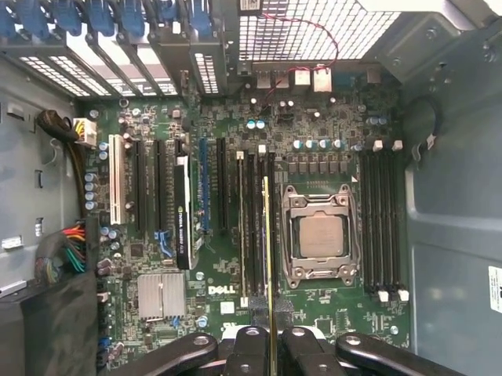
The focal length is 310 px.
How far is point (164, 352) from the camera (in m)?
0.096
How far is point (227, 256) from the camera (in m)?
0.311
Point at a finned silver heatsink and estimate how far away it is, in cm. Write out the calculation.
Location: (161, 291)
Edge pixels: (138, 297), (185, 295)
Size in the image = √((185 − 138)² + (297 − 295)²) = 47 px
Actual size ≈ 4.5 cm
Depth = focal length × actual size ÷ size in the image = 310 × 4.5 ÷ 47 = 29.7 cm
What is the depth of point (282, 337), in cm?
11.6
